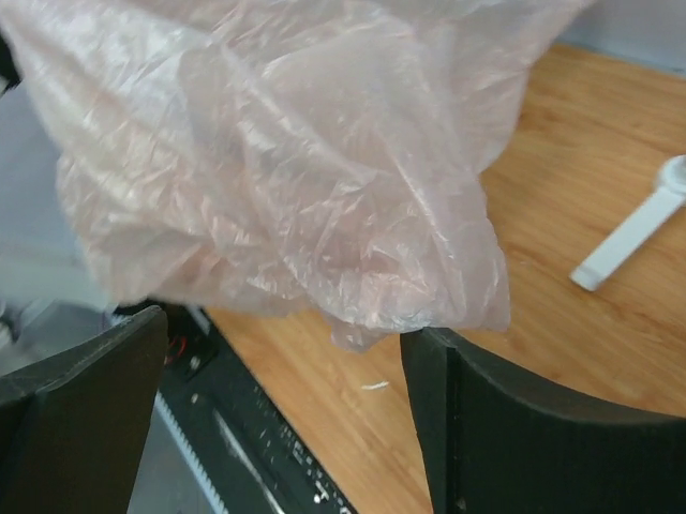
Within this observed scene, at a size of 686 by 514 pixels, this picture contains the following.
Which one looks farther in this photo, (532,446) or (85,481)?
(85,481)

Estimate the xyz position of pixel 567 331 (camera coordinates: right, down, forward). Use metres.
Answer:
(0.252, 0.084, 0.545)

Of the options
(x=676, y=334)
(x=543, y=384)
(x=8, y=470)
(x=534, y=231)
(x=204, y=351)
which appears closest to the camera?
(x=8, y=470)

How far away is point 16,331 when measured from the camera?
809 millimetres

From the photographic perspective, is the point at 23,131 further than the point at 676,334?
Yes

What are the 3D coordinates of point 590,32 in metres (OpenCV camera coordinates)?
(0.384, -0.352, 0.750)

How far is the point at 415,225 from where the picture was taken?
0.131 metres

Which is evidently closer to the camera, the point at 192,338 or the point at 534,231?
the point at 534,231

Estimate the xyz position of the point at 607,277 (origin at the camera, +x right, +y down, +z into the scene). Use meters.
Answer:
(0.301, 0.024, 0.555)

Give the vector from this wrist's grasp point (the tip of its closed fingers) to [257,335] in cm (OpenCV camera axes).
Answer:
(-10.5, 9.5, 51.0)

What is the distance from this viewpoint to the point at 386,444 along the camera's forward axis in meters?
0.538

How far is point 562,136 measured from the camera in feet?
2.212

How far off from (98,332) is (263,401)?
34.9 centimetres

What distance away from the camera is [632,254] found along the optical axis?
565 mm

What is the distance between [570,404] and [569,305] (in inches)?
21.01

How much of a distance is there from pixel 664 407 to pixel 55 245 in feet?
3.104

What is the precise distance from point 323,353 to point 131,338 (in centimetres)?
51.6

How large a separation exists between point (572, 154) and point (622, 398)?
1.074ft

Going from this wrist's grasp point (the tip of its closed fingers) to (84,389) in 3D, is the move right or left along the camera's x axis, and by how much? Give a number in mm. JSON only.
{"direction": "left", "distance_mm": 32}

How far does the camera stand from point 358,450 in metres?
0.543

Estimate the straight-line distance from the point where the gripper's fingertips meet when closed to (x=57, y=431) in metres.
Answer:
0.078

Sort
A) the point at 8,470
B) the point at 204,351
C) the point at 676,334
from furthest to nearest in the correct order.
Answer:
the point at 204,351 → the point at 676,334 → the point at 8,470

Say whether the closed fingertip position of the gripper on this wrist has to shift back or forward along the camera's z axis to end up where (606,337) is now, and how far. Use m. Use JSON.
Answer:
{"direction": "forward", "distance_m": 0.382}

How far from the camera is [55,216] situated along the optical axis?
796 millimetres

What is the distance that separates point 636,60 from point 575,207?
277 mm

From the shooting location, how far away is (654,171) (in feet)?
1.998

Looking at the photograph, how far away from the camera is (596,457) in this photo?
0.177ft
